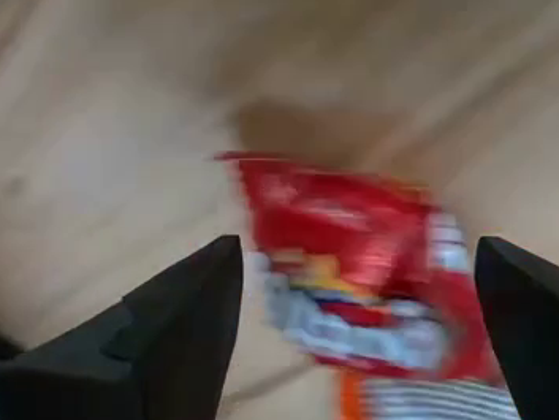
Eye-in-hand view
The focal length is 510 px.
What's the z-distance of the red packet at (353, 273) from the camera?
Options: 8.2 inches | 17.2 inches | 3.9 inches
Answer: 3.9 inches
